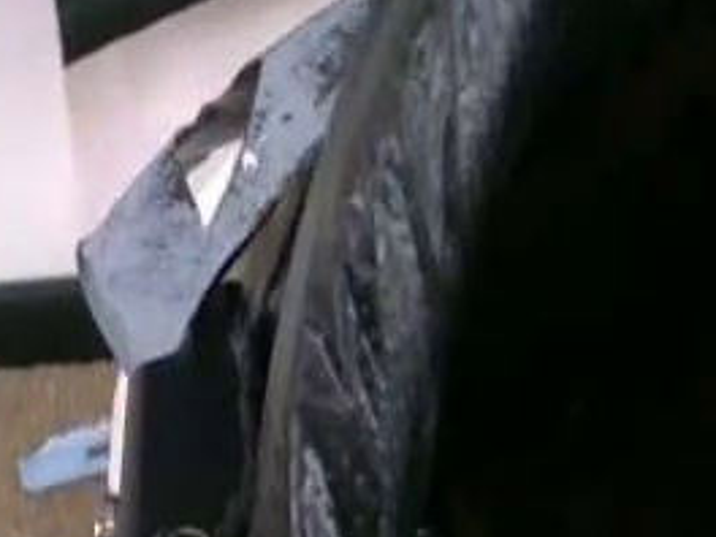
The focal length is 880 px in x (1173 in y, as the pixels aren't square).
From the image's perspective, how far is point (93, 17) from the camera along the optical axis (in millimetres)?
345

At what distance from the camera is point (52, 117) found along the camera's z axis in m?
0.430

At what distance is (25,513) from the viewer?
464mm

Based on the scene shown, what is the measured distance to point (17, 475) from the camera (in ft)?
1.557

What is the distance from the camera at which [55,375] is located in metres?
0.516

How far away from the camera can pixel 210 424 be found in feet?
0.398

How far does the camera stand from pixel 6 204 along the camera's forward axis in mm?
450
